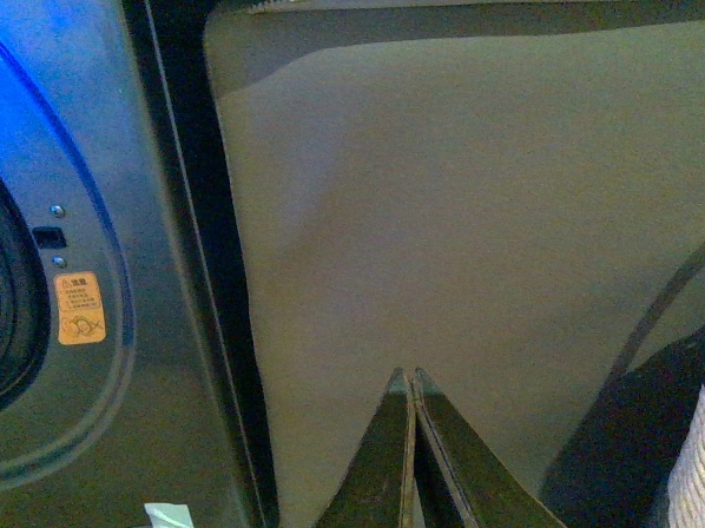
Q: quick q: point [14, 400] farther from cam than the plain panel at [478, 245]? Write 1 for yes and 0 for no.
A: 1
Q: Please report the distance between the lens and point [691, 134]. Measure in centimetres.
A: 27.8 cm
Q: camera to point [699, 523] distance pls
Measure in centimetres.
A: 26.0 cm
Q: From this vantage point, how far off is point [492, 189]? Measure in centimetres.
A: 29.7 cm
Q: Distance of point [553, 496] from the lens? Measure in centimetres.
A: 45.7 cm
